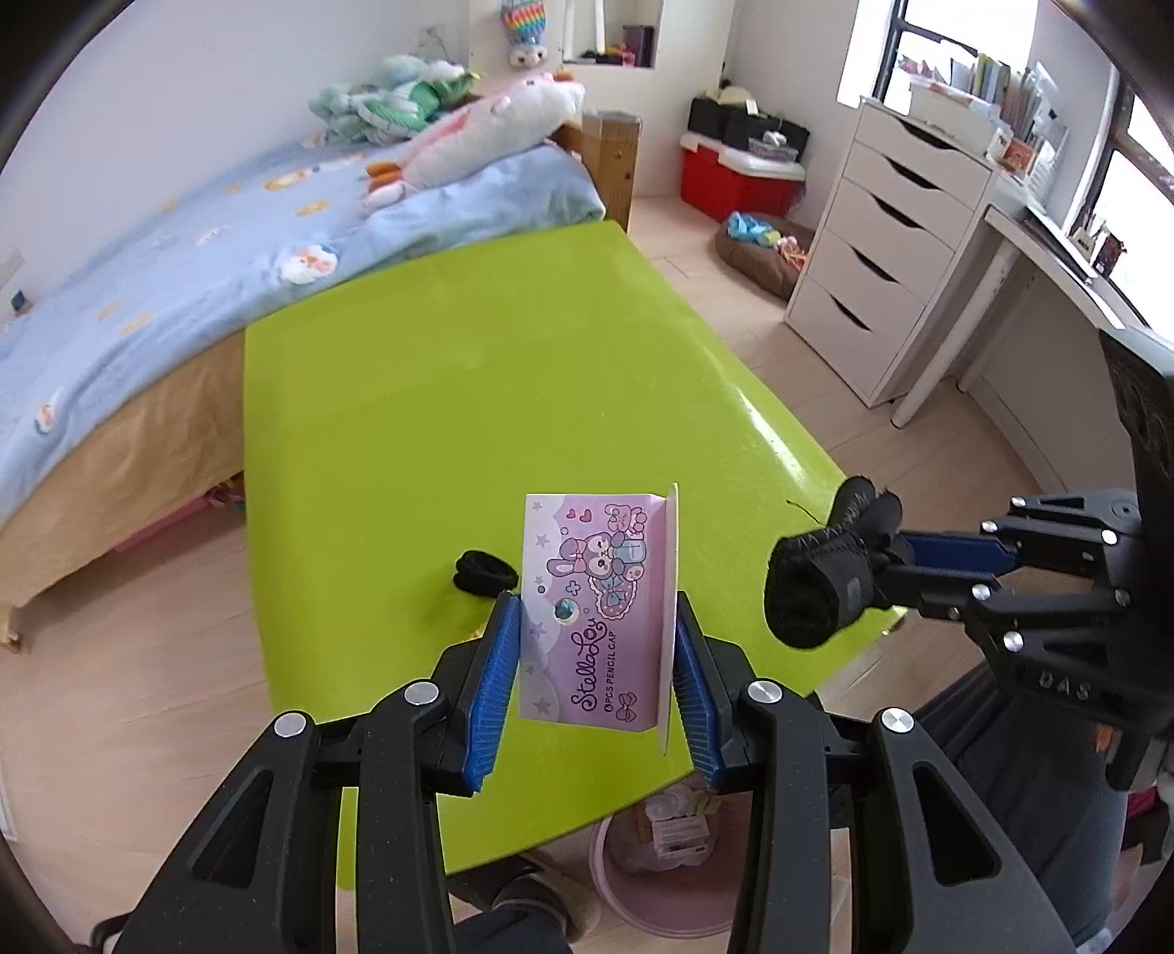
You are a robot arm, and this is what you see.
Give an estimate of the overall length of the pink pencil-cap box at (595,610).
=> 2 inches
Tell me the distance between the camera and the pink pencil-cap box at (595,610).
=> 4 inches
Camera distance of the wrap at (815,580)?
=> 5 inches
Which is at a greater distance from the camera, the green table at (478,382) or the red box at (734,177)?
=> the red box
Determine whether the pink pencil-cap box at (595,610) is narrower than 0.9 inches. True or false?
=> false
